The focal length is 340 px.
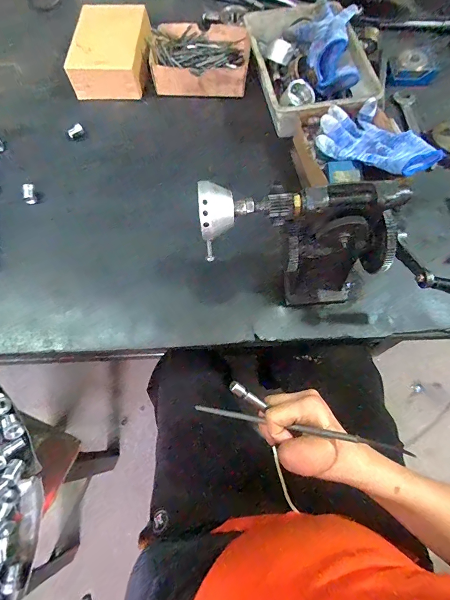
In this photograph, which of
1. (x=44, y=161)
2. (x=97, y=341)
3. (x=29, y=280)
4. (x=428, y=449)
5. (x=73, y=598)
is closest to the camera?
(x=97, y=341)

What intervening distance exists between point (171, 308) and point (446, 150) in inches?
19.30

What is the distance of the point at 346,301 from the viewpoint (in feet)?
1.496

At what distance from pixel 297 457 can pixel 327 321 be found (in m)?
0.196

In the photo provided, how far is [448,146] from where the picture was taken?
20.72 inches

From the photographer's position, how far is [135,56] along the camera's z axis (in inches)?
22.18

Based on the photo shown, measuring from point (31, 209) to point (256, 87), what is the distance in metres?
0.435

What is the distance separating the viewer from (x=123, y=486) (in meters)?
0.886

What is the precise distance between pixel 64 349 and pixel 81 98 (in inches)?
17.89

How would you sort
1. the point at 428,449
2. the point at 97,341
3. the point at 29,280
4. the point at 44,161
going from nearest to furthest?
the point at 97,341
the point at 29,280
the point at 44,161
the point at 428,449

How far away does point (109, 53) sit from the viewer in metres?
0.557

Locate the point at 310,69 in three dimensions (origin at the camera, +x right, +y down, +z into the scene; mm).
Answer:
(141, -382, 555)

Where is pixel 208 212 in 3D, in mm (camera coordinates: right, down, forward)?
(-14, -76, 294)

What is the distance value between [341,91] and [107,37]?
0.407 metres

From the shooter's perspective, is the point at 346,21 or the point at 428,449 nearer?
the point at 346,21

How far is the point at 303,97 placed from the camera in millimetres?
539

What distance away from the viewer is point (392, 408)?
105.5 centimetres

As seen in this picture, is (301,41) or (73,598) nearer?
(301,41)

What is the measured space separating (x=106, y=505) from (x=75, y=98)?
0.931 meters

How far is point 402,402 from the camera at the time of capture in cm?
103.9

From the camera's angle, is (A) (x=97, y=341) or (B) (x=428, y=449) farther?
(B) (x=428, y=449)

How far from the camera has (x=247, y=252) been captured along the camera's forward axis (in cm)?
45.4

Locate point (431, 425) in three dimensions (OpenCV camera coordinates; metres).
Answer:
(0.611, 0.371, 1.008)
